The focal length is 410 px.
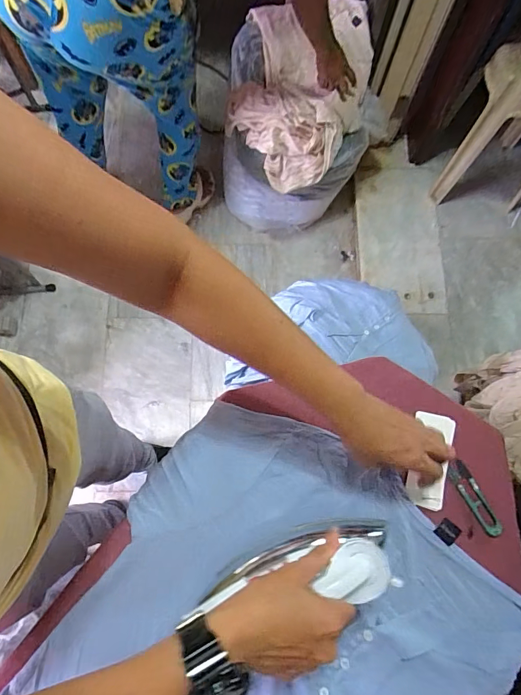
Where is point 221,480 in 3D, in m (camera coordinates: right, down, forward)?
(-0.050, 0.174, 0.517)

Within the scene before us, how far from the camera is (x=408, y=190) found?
1.642m

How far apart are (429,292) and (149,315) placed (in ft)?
3.294

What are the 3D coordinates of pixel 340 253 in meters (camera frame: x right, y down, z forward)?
(0.293, -0.336, 1.587)

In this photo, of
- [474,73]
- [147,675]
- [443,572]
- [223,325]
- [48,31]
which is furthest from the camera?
[474,73]

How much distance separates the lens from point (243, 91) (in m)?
1.303

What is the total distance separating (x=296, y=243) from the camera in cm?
161.2

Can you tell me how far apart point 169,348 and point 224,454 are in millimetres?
977

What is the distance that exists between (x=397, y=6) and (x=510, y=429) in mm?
1139

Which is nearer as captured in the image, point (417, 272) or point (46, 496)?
point (46, 496)

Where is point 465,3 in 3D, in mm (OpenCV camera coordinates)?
(570, -946, 1277)

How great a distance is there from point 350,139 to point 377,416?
3.793 ft

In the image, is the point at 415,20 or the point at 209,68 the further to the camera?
the point at 209,68

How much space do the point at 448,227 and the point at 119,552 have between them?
5.167ft

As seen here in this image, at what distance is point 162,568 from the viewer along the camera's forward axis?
46.7 centimetres

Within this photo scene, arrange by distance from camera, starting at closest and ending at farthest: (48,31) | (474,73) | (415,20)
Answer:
(48,31) < (415,20) < (474,73)

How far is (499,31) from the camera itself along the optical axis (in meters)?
1.328

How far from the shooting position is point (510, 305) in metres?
1.498

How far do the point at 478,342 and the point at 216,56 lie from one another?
1.555 m

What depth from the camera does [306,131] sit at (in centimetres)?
124.9

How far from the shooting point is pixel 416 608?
0.453 meters

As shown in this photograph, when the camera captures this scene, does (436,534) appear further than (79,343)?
No

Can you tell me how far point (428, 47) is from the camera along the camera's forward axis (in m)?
1.390
